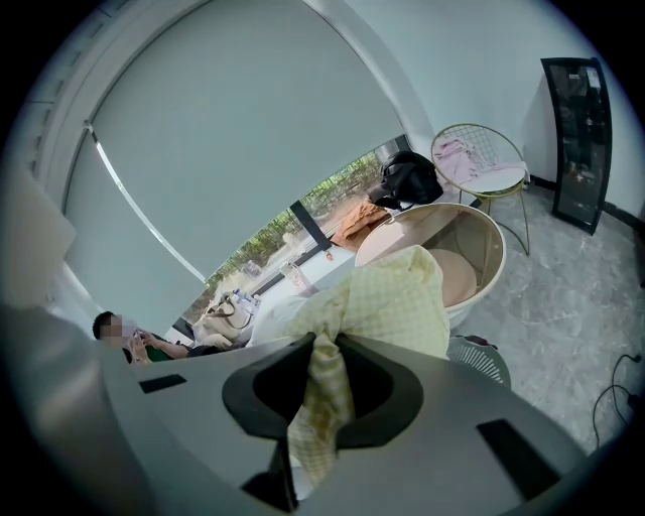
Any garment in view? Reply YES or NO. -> YES
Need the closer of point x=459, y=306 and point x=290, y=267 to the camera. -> point x=459, y=306
